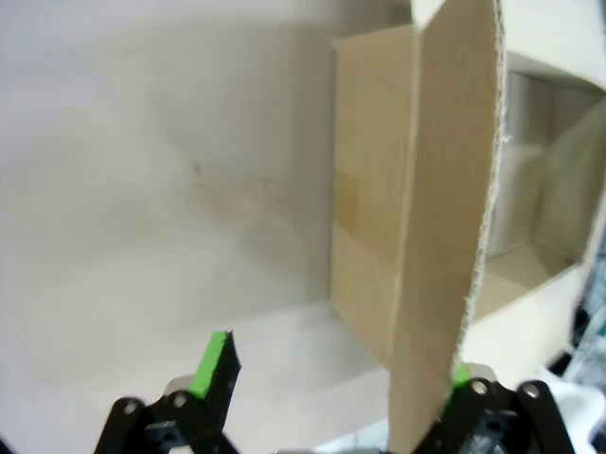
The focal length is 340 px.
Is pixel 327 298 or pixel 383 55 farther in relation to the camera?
pixel 327 298

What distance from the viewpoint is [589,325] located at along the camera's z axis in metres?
1.283

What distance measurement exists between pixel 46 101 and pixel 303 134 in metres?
0.202

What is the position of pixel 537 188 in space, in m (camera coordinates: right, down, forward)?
(0.335, -0.062, 0.411)

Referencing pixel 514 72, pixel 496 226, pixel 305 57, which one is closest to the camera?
pixel 305 57

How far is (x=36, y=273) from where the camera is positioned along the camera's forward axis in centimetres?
21.9

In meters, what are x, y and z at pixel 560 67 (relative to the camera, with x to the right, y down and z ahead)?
(0.235, -0.151, 0.226)

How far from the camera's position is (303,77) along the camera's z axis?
25.0 centimetres

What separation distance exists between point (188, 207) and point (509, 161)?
14.54 inches

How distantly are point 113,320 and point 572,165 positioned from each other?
563mm

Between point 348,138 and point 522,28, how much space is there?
17.5cm

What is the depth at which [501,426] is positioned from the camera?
0.268 feet

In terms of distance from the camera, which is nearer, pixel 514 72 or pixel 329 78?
pixel 329 78

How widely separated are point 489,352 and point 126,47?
42.5cm

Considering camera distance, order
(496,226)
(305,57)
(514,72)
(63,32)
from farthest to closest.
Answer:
(496,226)
(514,72)
(305,57)
(63,32)

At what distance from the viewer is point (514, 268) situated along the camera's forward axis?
376mm

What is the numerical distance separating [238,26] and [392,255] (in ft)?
0.647

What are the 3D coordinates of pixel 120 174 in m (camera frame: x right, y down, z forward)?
(-0.133, -0.042, 0.225)

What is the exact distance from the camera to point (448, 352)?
11.8 cm

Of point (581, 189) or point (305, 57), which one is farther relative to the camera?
point (581, 189)

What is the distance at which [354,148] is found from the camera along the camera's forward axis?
0.811 feet

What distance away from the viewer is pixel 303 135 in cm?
26.8

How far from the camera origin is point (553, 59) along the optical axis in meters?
0.220
